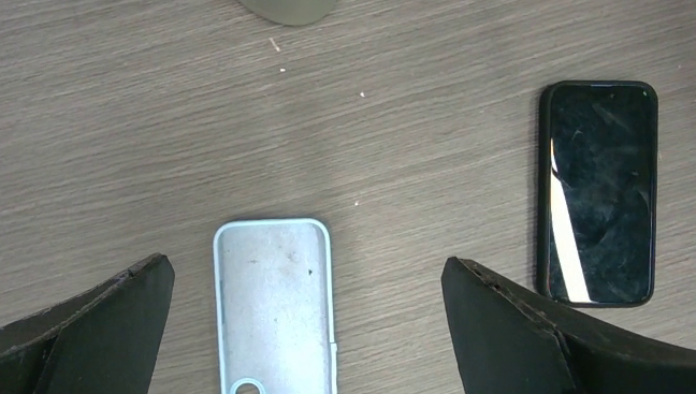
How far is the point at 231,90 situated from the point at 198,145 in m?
0.04

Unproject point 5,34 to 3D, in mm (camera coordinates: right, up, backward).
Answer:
(-229, 109, -298)

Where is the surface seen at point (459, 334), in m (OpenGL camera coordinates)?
(0.032, -0.040, -0.135)

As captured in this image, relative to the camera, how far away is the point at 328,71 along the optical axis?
313 mm

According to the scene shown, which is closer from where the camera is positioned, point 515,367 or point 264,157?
point 515,367

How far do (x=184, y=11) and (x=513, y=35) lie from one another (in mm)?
223

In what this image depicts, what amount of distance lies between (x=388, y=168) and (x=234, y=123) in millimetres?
107

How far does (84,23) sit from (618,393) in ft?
1.15

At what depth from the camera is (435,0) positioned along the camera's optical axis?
319 millimetres

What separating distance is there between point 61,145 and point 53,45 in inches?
2.64

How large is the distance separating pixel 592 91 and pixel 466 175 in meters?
0.10

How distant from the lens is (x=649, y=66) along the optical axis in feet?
1.08

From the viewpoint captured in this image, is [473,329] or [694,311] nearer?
[473,329]

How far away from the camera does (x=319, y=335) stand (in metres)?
0.31

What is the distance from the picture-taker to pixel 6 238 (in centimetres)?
29.8

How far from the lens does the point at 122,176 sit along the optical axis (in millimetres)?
303

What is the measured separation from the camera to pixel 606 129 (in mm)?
316

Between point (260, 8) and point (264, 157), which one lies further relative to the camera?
point (264, 157)

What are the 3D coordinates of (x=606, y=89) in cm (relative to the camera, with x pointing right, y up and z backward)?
(17.1, 7.1, -31.6)

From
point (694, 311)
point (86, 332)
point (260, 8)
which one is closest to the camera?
point (86, 332)

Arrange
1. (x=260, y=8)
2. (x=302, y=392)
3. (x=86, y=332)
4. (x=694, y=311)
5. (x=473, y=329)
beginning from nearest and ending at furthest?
(x=86, y=332), (x=473, y=329), (x=260, y=8), (x=302, y=392), (x=694, y=311)

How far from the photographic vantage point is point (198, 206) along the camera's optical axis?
12.09 inches

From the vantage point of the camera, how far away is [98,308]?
9.4 centimetres
